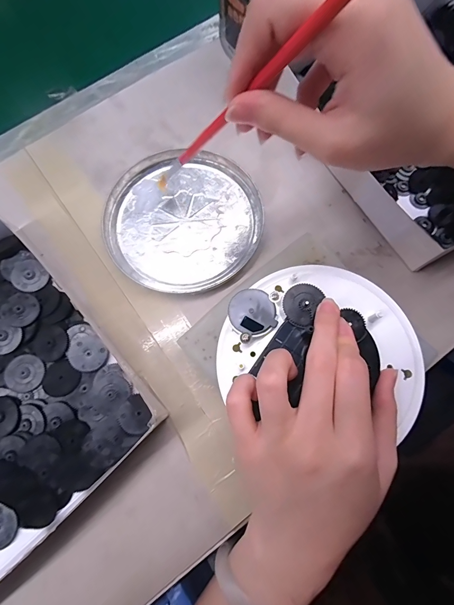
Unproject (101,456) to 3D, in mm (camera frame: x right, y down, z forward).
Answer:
(-83, 101, 205)

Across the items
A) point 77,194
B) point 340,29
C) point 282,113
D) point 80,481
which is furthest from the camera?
point 77,194

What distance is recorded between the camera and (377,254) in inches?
9.98

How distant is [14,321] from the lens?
0.231 meters

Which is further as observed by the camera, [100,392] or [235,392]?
[100,392]

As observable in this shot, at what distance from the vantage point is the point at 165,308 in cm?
24.6

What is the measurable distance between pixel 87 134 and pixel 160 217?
11.2 cm

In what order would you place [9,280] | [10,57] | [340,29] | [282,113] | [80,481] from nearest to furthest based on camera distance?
[340,29], [282,113], [80,481], [9,280], [10,57]

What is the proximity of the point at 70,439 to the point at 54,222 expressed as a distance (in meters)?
0.174

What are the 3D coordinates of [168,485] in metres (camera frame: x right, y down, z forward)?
(-0.040, 0.126, 0.214)

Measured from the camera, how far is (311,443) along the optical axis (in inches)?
5.44

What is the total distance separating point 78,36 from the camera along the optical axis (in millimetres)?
651

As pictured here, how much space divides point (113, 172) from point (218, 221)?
0.106m

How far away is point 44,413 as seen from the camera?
218mm

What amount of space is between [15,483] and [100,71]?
2.734 feet

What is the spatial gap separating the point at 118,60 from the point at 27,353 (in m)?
0.757

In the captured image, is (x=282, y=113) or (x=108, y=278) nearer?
(x=282, y=113)

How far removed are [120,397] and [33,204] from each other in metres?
0.185

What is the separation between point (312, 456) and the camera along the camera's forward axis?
13.8cm

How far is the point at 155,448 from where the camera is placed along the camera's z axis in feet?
0.714

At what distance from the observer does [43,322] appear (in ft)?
0.773

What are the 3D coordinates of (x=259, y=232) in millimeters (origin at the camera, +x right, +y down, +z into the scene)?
(27, -58, 260)

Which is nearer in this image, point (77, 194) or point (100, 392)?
point (100, 392)
